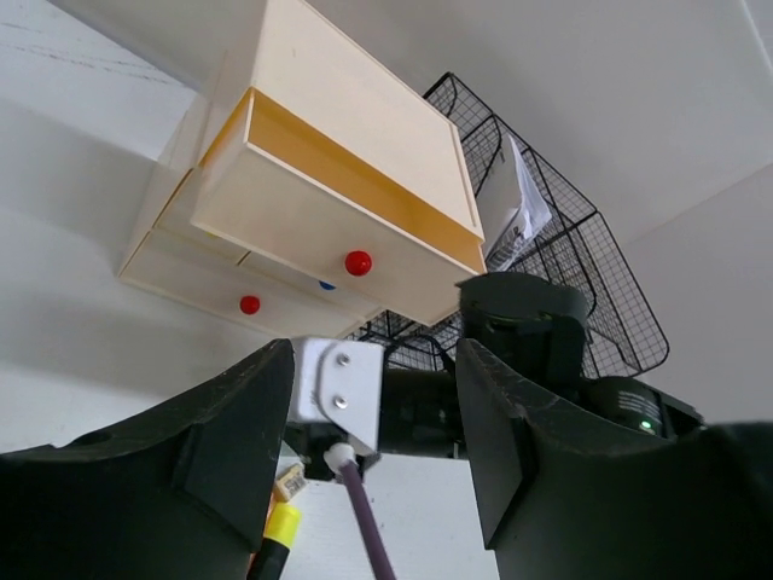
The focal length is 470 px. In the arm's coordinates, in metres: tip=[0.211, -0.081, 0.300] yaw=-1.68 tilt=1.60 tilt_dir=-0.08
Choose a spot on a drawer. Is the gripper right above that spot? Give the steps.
Drawer: pixel (167, 266)
Where the gripper would land: (88, 539)
Gap right in the picture ≈ -0.030 m (measured parallel to the ground, though from here the point appears right of the landing spot)
Gap up in the picture ≈ 0.206 m
Picture right, in the arm's axes = (cos(yaw), sin(yaw)) = (cos(-1.68), sin(-1.68)) = (-0.109, -0.994)
Picture up, in the arm's axes = (-sin(yaw), cos(yaw)) = (0.994, -0.109)
Move = gap right × picture right + gap up × picture up = -0.030 × (-0.109, -0.994) + 0.206 × (0.994, -0.109) = (0.208, 0.007) m
Goal = tip + move = (0.211, -0.081) + (0.208, 0.007) = (0.419, -0.074) m
Distance to move = √(0.208² + 0.007²) = 0.208 m
Lined up (within 0.02 m)? 0.208 ≥ 0.02, so no
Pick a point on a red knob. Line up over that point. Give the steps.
Red knob: pixel (358, 262)
Where the gripper would land: (88, 539)
Gap right in the picture ≈ 0.062 m
Gap up in the picture ≈ 0.152 m
Picture right, in the arm's axes = (cos(yaw), sin(yaw)) = (cos(-1.68), sin(-1.68)) = (-0.109, -0.994)
Picture up, in the arm's axes = (-sin(yaw), cos(yaw)) = (0.994, -0.109)
Move = gap right × picture right + gap up × picture up = 0.062 × (-0.109, -0.994) + 0.152 × (0.994, -0.109) = (0.144, -0.078) m
Goal = tip + move = (0.211, -0.081) + (0.144, -0.078) = (0.355, -0.159) m
Distance to move = √(0.144² + (-0.078)²) = 0.164 m
Lined up to begin with (within 0.02 m)? 0.164 ≥ 0.02, so no
